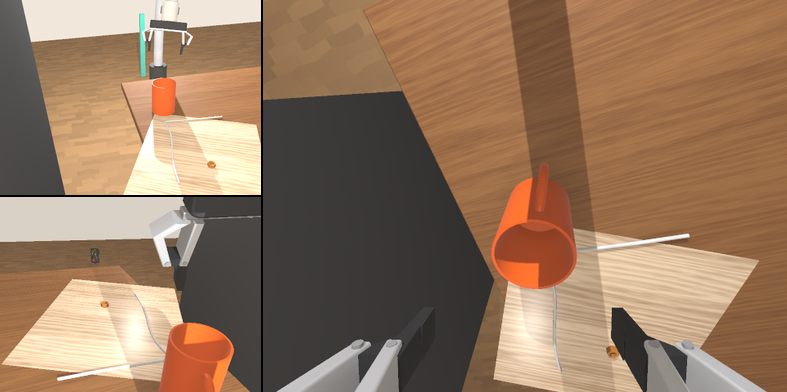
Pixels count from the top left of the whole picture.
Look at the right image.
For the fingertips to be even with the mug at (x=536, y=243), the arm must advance 19.5 cm.
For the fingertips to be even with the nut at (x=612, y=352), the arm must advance 28.4 cm.
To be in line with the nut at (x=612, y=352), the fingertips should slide 15.8 cm to the right.
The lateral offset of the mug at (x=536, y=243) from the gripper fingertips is 1.7 cm to the right.
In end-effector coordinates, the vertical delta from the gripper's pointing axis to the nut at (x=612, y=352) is 22.9 cm down.
